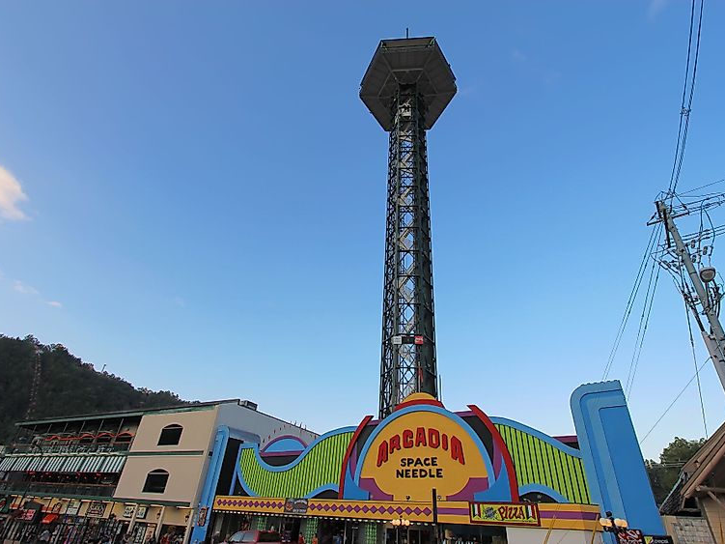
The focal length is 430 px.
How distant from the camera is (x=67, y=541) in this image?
33536 mm

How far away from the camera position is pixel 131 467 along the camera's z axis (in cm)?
3291

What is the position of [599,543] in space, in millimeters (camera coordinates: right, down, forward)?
(8362, 9572, 15032)

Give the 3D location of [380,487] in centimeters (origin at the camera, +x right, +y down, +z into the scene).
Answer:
(88, 1019, 2029)

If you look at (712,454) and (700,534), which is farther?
(700,534)

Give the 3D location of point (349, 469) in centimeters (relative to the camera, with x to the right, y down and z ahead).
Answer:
(-62, 998, 2175)

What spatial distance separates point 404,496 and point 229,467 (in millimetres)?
14252

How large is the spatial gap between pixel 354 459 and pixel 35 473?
38612mm

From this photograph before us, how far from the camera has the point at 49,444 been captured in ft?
141

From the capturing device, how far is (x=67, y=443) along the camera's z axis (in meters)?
41.1

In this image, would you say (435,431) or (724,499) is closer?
(724,499)

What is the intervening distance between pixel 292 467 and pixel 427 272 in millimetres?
19678

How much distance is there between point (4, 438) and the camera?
76.8m

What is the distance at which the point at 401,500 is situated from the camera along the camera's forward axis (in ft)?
63.9

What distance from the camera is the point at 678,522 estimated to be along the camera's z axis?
16.1 metres

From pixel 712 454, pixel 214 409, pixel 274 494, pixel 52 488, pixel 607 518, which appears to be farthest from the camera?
pixel 52 488

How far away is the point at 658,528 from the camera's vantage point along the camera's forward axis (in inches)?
562

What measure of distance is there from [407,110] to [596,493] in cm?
3883

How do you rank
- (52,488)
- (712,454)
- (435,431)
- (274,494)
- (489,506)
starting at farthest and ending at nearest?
1. (52,488)
2. (274,494)
3. (435,431)
4. (489,506)
5. (712,454)

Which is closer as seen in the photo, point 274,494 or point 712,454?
point 712,454

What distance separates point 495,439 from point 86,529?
32800 mm

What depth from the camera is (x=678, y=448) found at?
60.5 meters

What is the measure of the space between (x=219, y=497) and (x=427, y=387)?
1559cm
